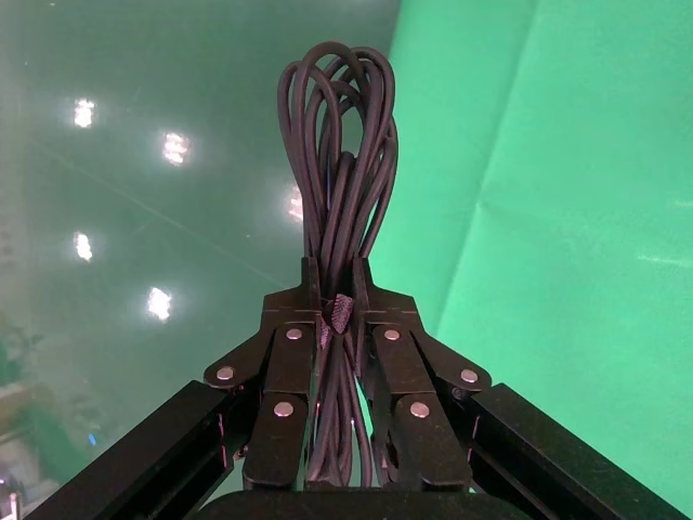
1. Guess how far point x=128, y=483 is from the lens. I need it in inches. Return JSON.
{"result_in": 2.9}
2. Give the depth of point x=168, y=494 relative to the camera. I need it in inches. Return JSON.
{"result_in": 3.3}
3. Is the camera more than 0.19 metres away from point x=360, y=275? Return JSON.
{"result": false}
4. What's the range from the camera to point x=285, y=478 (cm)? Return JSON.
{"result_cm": 7.6}
